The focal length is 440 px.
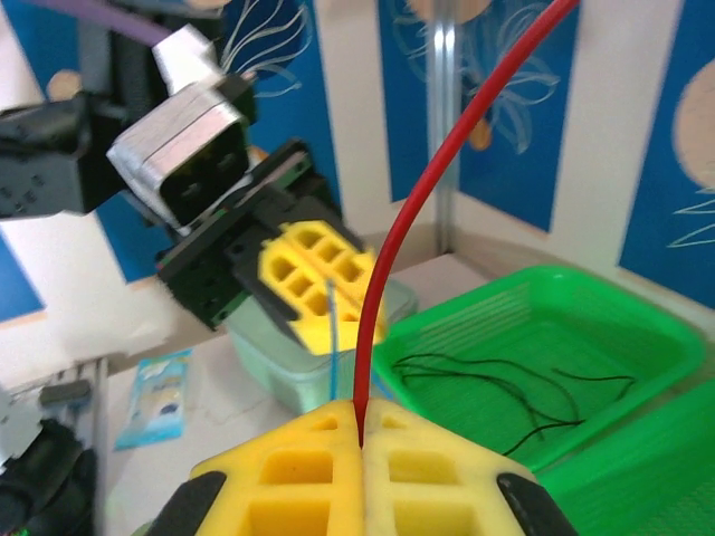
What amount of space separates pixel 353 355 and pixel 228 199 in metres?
0.419

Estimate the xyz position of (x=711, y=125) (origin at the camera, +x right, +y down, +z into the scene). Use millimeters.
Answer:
(391, -157, 478)

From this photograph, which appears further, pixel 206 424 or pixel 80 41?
pixel 206 424

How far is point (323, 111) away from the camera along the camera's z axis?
769 millimetres

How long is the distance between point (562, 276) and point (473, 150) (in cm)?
30.4

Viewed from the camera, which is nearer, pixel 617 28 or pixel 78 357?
pixel 617 28

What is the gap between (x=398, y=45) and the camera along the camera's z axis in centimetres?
77.5

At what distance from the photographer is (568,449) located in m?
0.430

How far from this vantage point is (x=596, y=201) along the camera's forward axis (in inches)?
25.10

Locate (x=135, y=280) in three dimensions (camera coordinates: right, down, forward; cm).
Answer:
(-37.6, 2.2, 74.8)

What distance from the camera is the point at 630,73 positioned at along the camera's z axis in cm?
53.7

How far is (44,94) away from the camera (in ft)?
1.930

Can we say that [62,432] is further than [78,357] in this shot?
No

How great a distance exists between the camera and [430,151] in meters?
0.903

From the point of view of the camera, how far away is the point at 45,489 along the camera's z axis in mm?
442

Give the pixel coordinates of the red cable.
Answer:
(430,180)

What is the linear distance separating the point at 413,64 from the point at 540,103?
25.2cm

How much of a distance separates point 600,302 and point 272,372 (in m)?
0.490
